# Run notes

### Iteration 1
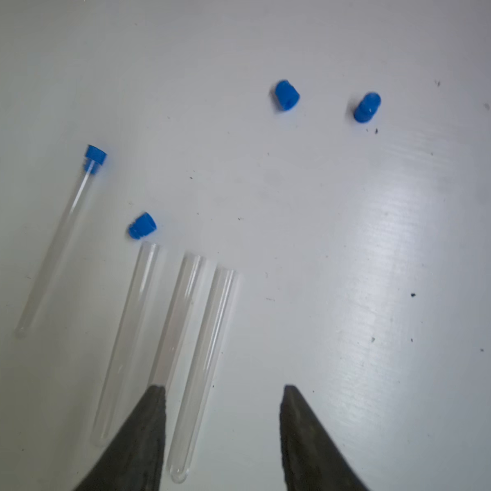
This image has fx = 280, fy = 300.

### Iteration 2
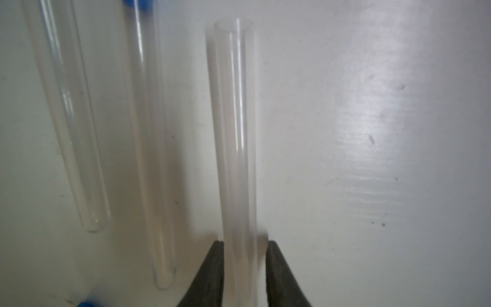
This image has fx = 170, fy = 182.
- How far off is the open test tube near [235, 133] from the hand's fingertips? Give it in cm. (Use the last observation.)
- about 6.1 centimetres
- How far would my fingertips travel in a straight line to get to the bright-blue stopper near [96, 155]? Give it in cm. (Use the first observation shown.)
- about 22.1 centimetres
